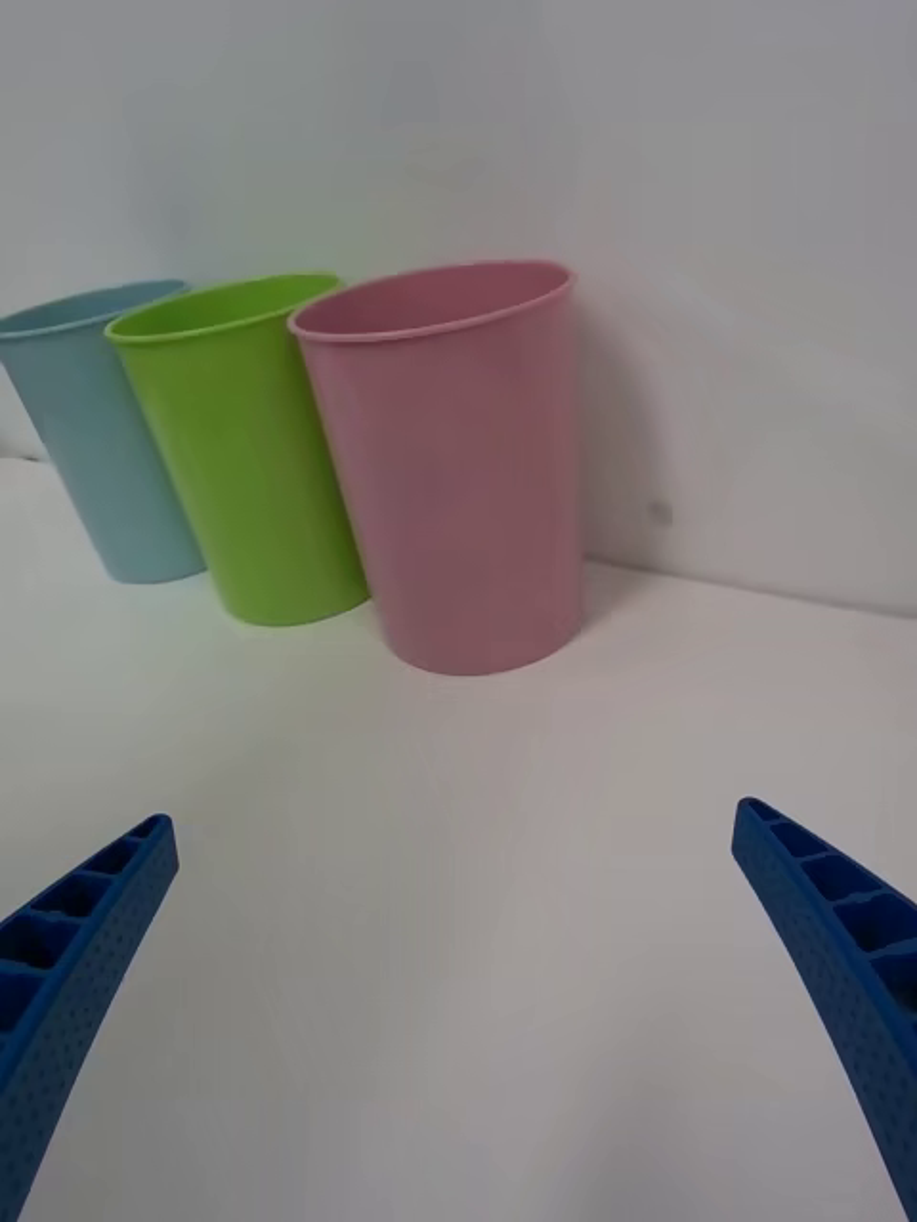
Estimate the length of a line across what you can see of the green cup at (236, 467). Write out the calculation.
Real size ~ 26.0 cm
Edges: (221, 286), (250, 622)
Size in the image = sqrt((250 - 221)**2 + (622 - 286)**2) = 337 px
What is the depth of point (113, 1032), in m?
0.323
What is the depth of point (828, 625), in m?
0.478
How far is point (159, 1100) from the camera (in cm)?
29.7
